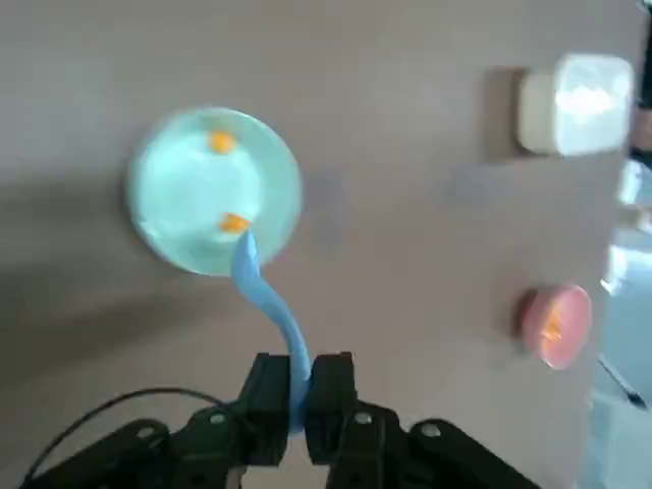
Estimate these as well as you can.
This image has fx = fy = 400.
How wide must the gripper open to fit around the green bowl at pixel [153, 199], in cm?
roughly 12.9 cm
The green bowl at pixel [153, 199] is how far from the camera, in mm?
It's roughly 283 mm from the lens.
